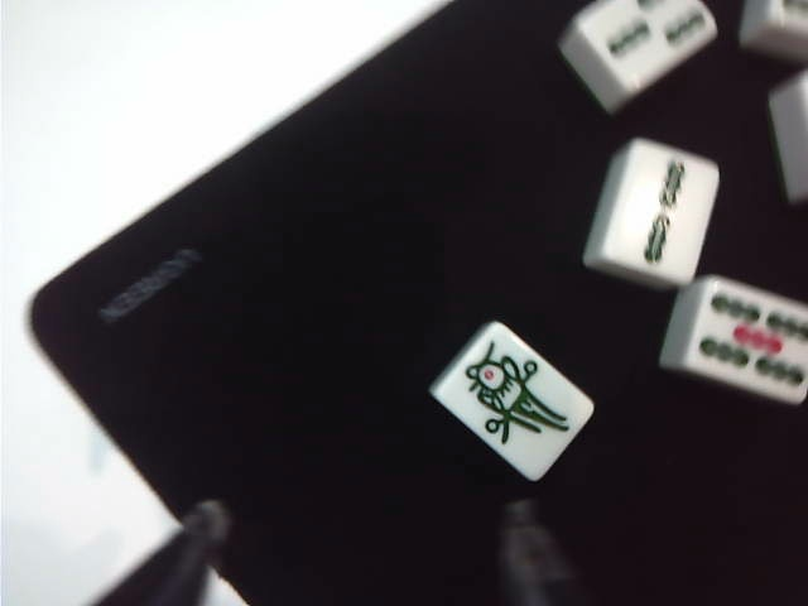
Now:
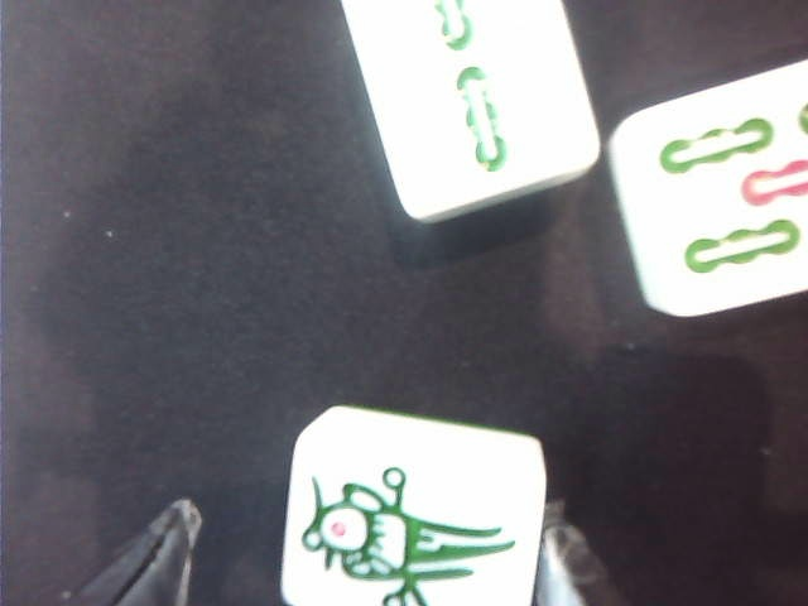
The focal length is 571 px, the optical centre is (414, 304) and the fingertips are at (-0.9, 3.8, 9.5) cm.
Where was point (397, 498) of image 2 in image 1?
[526, 377]
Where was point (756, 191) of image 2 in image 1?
[740, 335]
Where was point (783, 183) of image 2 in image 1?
[751, 339]
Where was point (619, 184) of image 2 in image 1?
[682, 304]
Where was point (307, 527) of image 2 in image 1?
[474, 364]
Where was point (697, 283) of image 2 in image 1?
[700, 358]
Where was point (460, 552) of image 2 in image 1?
[540, 419]
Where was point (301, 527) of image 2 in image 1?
[471, 362]
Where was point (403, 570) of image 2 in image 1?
[507, 411]
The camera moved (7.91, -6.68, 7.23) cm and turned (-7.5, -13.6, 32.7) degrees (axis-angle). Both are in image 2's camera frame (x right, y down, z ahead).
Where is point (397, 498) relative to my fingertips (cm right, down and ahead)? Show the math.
Same point in image 1: (526, 377)
Lens distortion: small
Without the rotation = (526, 377) rotated by (7.5, 13.6, -32.7) degrees = (672, 191)
Disparity in y = 191 - 498 = -307 px
Pixels from centre = 191 - 304 = -113 px
Depth = (focal length · move down - pixels from centre · move ahead) / disparity = (571 · (-6.68) - (-113) · 7.23) / (-307) = (-3814.28 - (-816.99)) / (-307) = -2997.29 / (-307) = 9.8 cm
Right of the camera = (x - centre x) · depth / focal length = (397 - 414) · 9.8 / 571 = -0.3 cm
Down from the camera = (y - centre y) · depth / focal length = (498 - 304) · 9.8 / 571 = 3.3 cm
Offset = (right, down, depth) - fingertips = (-0.3, 3.3, 9.8) - (-0.9, 3.8, 9.5) = (0.6, -0.5, 0.3) cm
Is that point where the fingertips would close? yes
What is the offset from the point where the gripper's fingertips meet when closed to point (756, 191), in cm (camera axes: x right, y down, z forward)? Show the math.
Same point in image 1: (740, 335)
Lens distortion: small
Without the rotation = (740, 335) rotated by (7.5, 13.6, -32.7) degrees = (888, -1)
Disparity in y = -1 - 191 = -192 px
Pixels from centre = -1 - 304 = -305 px
Depth = (focal length · move down - pixels from centre · move ahead) / disparity = (571 · (-6.68) - (-305) · 7.23) / (-192) = (-3814.28 - (-2205.15)) / (-192) = -1609.13 / (-192) = 8.4 cm
Right of the camera = (x - centre x) · depth / focal length = (756 - 414) · 8.4 / 571 = 5.0 cm
Down from the camera = (y - centre y) · depth / focal length = (191 - 304) · 8.4 / 571 = -1.7 cm
Offset = (right, down, depth) - fingertips = (5.0, -1.7, 8.4) - (-0.9, 3.8, 9.5) = (5.9, -5.5, -1.1) cm
Is that point where the fingertips would close? no
